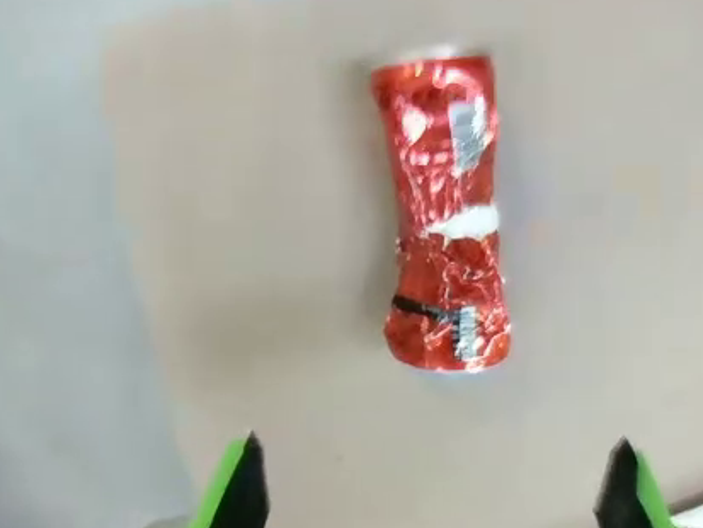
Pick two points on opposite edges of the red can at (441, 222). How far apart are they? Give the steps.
Real span ≈ 12.8 cm
Edges: (432, 52), (449, 370)
Span in pixels = √((449 - 432)² + (370 - 52)²) = 318 px
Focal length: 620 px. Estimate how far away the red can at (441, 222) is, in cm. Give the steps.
Depth = focal length · real span / span in pixels = 620 · 12.8 / 318 = 25.0 cm
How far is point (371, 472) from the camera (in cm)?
29.4
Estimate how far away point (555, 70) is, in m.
0.27
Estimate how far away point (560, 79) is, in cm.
27.3
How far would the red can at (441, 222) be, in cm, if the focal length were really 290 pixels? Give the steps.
Depth = focal length · real span / span in pixels = 290 · 12.8 / 318 = 11.7 cm
